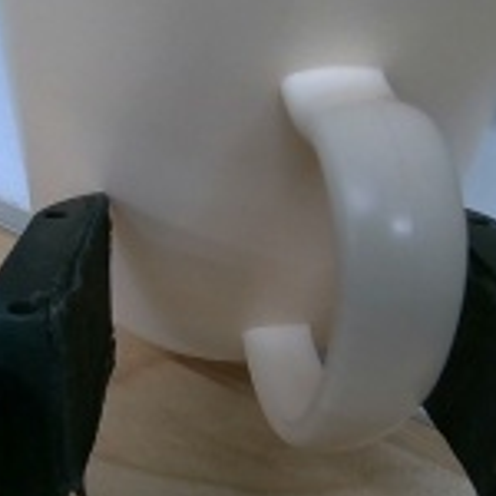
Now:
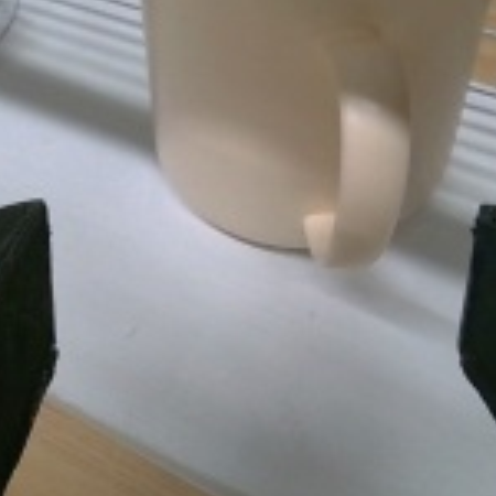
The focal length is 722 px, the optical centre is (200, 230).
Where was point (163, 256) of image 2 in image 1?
hidden
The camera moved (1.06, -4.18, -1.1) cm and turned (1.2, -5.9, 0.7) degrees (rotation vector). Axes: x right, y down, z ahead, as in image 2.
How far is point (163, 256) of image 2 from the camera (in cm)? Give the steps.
Match in image 1: hidden, so can't triangulate
Depth by eye ≈ 19.7 cm
